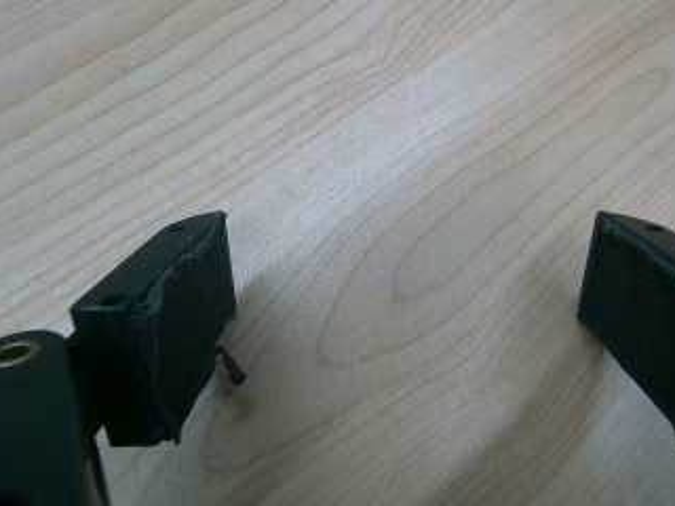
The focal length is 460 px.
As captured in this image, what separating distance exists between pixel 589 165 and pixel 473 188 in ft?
0.103

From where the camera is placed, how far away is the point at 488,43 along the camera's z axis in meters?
0.132

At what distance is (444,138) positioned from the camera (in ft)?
0.388

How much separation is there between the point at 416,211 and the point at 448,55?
0.053 m

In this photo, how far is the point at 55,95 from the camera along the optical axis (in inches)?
5.24

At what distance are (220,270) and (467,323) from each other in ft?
0.171

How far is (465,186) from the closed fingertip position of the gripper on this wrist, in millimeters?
22

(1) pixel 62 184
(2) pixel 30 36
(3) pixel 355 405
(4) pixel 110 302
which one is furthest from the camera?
(2) pixel 30 36

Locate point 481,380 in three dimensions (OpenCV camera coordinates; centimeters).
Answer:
(3.0, 2.6, 9.2)

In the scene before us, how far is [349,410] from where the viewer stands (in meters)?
0.092

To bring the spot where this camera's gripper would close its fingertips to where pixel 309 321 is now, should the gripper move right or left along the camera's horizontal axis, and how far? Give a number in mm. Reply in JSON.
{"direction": "left", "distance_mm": 25}

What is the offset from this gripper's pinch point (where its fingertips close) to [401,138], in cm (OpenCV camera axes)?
(-0.2, -3.2, 0.9)

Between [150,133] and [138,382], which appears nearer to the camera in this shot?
[138,382]

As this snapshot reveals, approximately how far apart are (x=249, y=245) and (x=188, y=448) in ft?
0.145

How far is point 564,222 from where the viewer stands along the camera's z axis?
0.106 metres

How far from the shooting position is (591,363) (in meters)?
0.091

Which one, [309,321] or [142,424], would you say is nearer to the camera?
[142,424]

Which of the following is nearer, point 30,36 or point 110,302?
point 110,302

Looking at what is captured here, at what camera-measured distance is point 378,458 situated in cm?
8.8

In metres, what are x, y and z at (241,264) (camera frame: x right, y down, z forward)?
(-0.022, 0.003, 0.108)

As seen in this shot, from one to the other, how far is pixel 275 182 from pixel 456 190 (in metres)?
0.045

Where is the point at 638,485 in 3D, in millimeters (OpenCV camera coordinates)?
(57, 44, 82)

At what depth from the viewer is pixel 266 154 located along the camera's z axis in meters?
0.120

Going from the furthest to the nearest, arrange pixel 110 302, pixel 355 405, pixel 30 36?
pixel 30 36, pixel 355 405, pixel 110 302

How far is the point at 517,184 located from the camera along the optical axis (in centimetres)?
11.1

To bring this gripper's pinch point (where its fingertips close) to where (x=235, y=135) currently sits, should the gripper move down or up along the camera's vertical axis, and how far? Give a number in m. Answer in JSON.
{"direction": "up", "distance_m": 0.033}

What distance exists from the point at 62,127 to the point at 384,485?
121mm
